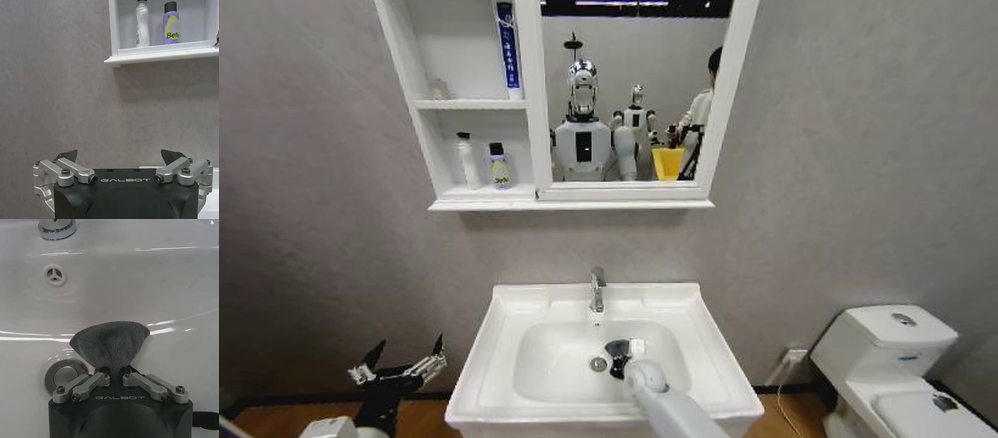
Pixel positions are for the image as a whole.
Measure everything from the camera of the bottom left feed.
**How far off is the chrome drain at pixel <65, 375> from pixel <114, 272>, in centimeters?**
15.6 cm

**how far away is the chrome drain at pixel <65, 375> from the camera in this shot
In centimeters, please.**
25.1 cm

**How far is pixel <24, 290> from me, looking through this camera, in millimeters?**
240 mm

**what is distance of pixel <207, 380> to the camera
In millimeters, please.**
228 mm

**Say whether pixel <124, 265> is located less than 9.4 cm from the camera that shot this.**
no

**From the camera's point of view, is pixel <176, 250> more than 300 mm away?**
no

